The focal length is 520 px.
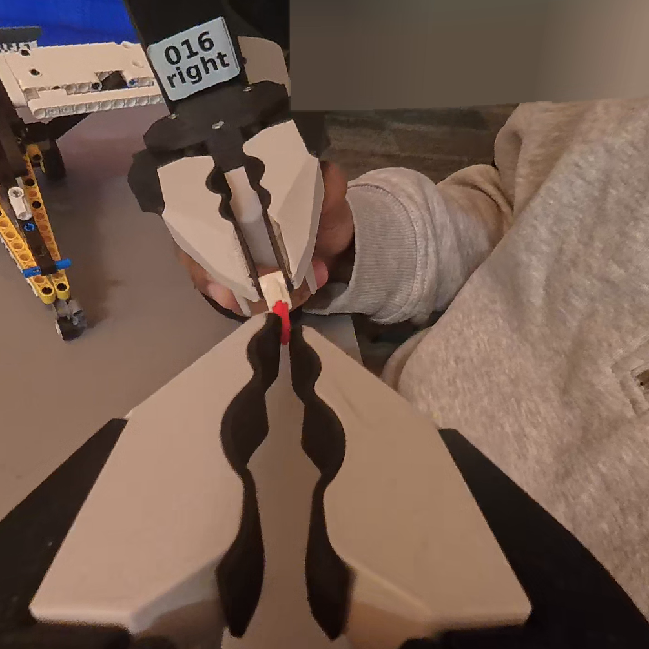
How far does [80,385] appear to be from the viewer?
0.278 metres

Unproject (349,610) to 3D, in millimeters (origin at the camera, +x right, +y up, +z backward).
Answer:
(3, -40, -69)

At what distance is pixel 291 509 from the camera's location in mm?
249

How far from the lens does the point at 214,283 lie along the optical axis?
235 millimetres

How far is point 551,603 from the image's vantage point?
0.211 ft

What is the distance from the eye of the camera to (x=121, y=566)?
6.5cm

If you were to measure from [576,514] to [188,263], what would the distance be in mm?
202

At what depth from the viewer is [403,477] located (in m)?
0.083

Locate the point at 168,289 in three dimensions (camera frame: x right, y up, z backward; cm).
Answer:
(-10.5, 2.1, -34.3)

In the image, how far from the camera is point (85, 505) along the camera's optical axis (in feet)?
0.242

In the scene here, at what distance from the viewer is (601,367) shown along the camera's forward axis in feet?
0.761

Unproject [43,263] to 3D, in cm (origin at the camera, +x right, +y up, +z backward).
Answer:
(-14.7, 3.0, -26.6)

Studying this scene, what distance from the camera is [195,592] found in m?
0.063
